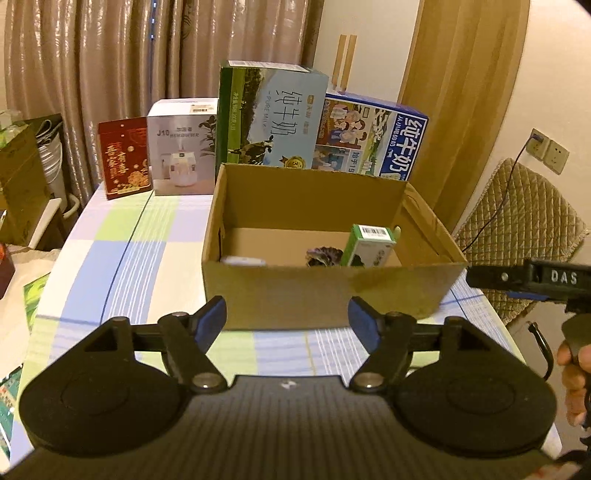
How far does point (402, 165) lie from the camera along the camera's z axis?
0.642 metres

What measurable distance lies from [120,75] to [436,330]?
5.031 ft

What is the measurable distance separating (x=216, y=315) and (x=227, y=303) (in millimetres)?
185

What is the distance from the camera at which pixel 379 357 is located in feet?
0.228

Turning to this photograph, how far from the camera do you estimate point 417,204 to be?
431 mm

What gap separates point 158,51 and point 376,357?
1.415 m

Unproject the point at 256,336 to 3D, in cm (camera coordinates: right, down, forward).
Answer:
(-4.1, 13.4, 34.1)

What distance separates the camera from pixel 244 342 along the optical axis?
0.331 m

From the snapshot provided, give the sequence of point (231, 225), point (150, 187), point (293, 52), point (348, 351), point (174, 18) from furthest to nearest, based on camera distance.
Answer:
point (293, 52)
point (174, 18)
point (150, 187)
point (231, 225)
point (348, 351)

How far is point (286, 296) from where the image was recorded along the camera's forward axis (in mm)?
297

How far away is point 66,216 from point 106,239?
1.112 m

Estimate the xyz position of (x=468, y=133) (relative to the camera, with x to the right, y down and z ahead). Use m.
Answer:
(0.601, -0.336, 0.733)

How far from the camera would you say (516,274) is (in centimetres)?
14.1

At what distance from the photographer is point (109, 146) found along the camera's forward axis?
435 millimetres

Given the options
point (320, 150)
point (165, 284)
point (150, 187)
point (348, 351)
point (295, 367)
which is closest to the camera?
point (295, 367)

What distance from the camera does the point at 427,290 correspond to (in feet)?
1.088

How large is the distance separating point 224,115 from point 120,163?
9.26 inches

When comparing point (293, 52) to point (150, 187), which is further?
point (293, 52)

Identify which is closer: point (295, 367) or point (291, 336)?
point (295, 367)

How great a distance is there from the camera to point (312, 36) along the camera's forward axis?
3.812 feet

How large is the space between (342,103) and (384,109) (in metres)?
0.102

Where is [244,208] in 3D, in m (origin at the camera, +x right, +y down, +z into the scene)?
(-0.075, -0.044, 0.465)

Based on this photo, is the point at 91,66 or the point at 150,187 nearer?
the point at 150,187
